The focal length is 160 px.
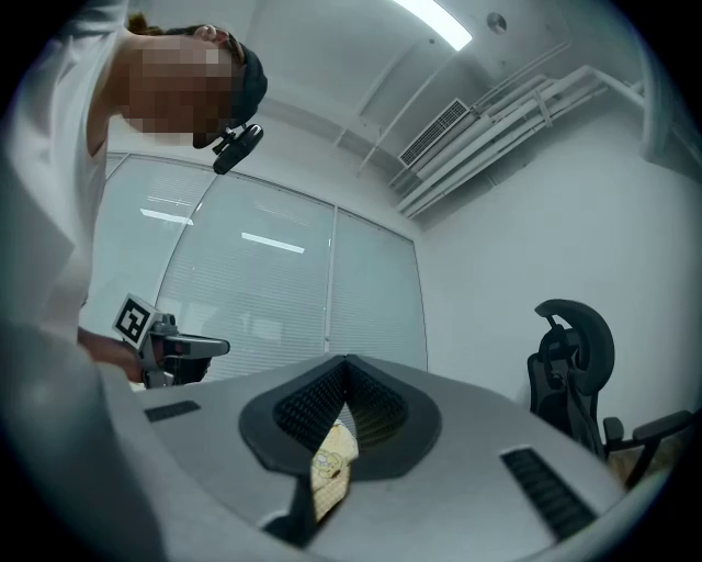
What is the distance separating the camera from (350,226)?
1540 mm

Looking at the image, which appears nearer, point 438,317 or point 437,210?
point 438,317

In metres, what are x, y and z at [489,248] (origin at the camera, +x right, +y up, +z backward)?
(1.379, 0.305, -1.347)

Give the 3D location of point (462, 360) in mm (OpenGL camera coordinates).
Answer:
(1053, -758, -1298)

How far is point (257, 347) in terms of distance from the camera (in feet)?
2.792

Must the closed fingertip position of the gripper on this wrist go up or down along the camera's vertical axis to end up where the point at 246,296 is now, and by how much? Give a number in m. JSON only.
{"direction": "down", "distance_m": 0.052}

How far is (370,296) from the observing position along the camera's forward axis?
137.9cm

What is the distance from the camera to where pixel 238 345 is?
0.803 m

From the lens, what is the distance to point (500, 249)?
1.249 meters

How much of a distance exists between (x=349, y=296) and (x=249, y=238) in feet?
2.757

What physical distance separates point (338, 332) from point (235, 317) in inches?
26.26

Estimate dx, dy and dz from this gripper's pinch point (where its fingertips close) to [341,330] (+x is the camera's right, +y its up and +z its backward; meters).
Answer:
(-0.050, -0.311, -1.044)

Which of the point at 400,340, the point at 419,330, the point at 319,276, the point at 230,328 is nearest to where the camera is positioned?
the point at 230,328

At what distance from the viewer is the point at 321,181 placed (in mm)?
1547

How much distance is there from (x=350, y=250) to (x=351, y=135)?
1662mm

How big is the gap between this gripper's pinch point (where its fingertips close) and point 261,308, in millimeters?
993

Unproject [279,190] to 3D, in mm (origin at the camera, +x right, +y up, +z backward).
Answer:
(-612, 773, -1286)

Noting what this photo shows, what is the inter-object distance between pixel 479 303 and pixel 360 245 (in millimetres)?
1259

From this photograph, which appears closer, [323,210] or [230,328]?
[230,328]

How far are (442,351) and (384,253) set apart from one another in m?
1.177

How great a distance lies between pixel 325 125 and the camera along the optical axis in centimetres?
166.8

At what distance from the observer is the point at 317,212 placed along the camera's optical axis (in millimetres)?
1407

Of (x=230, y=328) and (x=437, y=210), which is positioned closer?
(x=230, y=328)

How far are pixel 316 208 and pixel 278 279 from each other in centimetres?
75.9

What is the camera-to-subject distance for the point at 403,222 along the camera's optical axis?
200.1cm

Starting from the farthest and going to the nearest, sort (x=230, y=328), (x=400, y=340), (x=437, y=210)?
1. (x=437, y=210)
2. (x=400, y=340)
3. (x=230, y=328)

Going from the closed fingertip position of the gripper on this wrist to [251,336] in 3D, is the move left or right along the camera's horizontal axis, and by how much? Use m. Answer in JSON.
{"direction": "left", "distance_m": 0.558}
